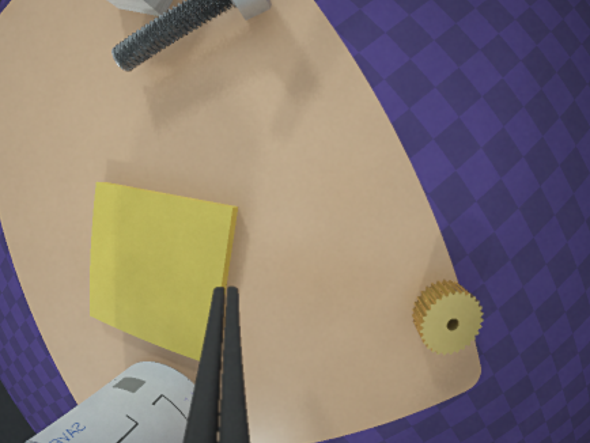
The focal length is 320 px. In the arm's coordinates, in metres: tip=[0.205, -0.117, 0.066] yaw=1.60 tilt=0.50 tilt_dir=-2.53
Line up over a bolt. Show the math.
Bolt: pixel (197, 12)
Where the gripper would land: (253, 267)
Error right in the image: about -0.020 m
Error up in the image: about 0.141 m
Image right, in the arm's axes = (cos(yaw), sin(yaw)) = (cos(1.60), sin(1.60)) = (-0.029, 1.000)
Image up, in the arm's axes = (-sin(yaw), cos(yaw)) = (-1.000, -0.029)
Move = error right * image right + error up * image up = -0.020 * (-0.029, 1.000) + 0.141 * (-1.000, -0.029) = (-0.140, -0.024) m
Target = tip + move = (0.205, -0.117) + (-0.140, -0.024) = (0.065, -0.141) m
Distance to move = sqrt((-0.140)^2 + (-0.024)^2) = 0.142 m
Lined up already (within 0.02 m)? 0.142 >= 0.02, so no
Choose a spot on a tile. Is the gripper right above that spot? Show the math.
Tile: pixel (158, 264)
Where the gripper would land: (253, 267)
Error right in the image: about -0.055 m
Error up in the image: about 0.002 m
Image right, in the arm's axes = (cos(yaw), sin(yaw)) = (cos(1.60), sin(1.60)) = (-0.029, 1.000)
Image up, in the arm's axes = (-sin(yaw), cos(yaw)) = (-1.000, -0.029)
Move = error right * image right + error up * image up = -0.055 * (-0.029, 1.000) + 0.002 * (-1.000, -0.029) = (0.000, -0.055) m
Target = tip + move = (0.205, -0.117) + (0.000, -0.055) = (0.205, -0.172) m
Distance to move = sqrt(0.000^2 + (-0.055)^2) = 0.055 m
Lined up (within 0.02 m)? 0.055 >= 0.02, so no
